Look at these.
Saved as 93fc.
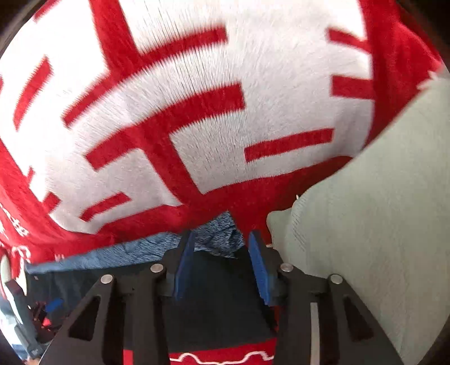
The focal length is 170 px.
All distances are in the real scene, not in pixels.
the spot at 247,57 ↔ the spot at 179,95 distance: 5.0 cm
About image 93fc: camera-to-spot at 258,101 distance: 10.8 cm
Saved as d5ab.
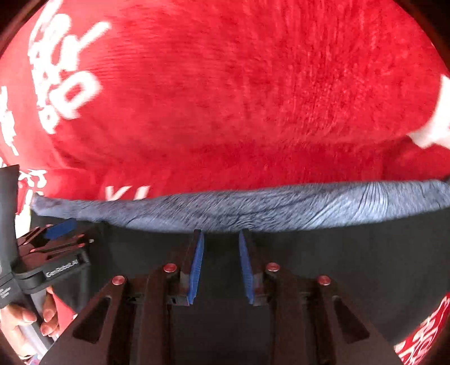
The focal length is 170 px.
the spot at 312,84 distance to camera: 6.3 cm
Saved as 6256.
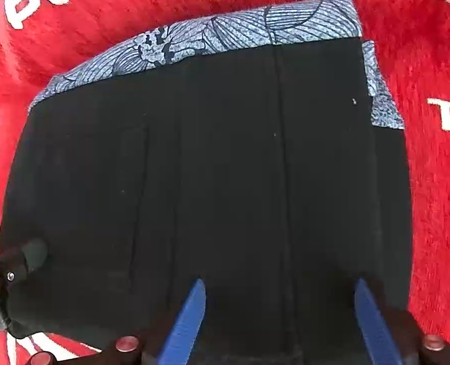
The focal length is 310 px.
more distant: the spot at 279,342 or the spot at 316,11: the spot at 316,11
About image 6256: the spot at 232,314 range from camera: 12.1 cm
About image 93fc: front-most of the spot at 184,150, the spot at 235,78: the spot at 235,78
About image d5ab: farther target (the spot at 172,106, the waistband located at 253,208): the waistband located at 253,208
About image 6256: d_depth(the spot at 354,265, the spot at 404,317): 3.8 cm
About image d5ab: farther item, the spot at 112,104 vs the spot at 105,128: the spot at 105,128
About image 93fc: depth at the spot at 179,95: 9.7 cm
